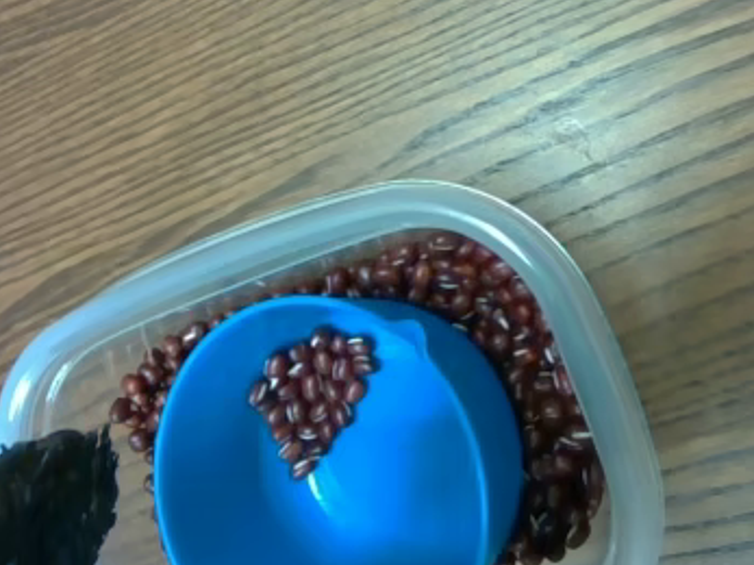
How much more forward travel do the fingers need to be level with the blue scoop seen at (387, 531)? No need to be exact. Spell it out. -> Seven centimetres.
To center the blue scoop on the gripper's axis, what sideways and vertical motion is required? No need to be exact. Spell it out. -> Left by two centimetres, down by nine centimetres.
